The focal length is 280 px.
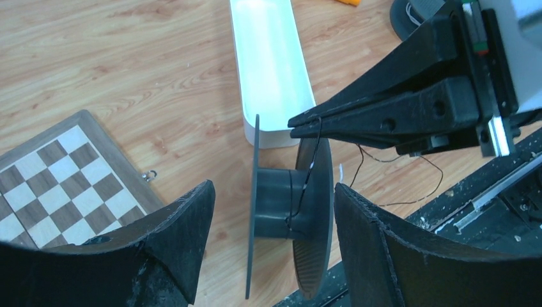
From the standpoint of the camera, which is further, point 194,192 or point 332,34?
point 332,34

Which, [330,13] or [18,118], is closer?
[18,118]

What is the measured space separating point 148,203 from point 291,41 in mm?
328

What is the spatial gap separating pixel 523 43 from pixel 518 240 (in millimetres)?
461

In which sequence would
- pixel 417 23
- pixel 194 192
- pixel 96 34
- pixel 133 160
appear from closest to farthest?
pixel 194 192, pixel 133 160, pixel 96 34, pixel 417 23

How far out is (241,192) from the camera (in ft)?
1.373

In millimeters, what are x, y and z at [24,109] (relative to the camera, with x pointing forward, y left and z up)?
(429, 395, 74)

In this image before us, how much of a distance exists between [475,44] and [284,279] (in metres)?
0.349

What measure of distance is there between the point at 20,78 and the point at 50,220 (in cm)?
26.3

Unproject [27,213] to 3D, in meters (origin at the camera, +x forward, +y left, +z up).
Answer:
(0.353, 0.321, -0.075)

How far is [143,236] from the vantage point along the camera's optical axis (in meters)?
0.077

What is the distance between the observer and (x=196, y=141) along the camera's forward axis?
17.35 inches

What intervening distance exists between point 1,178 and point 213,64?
345 millimetres

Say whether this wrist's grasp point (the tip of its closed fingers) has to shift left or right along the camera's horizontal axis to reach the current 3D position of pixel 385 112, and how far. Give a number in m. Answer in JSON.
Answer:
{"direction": "right", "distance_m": 0.064}

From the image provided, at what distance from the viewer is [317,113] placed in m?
0.193

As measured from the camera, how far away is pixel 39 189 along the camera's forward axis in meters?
0.365

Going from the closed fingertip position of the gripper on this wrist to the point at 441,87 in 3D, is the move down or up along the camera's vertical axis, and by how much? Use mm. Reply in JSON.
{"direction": "up", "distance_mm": 49}

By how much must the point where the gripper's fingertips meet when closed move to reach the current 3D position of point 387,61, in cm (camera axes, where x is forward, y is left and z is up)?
(0.4, -6.4, 7.1)

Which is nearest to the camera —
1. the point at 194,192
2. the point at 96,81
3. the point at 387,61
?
the point at 194,192

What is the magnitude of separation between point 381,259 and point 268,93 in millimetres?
426

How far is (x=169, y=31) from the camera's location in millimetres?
512

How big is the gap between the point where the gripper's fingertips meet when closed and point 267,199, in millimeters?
103

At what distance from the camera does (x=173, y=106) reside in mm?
457

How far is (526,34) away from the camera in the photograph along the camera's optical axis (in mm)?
91

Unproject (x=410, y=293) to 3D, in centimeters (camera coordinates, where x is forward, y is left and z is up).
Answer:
(6.7, -3.3, -3.4)

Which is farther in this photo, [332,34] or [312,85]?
[332,34]

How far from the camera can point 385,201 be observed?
1.436ft
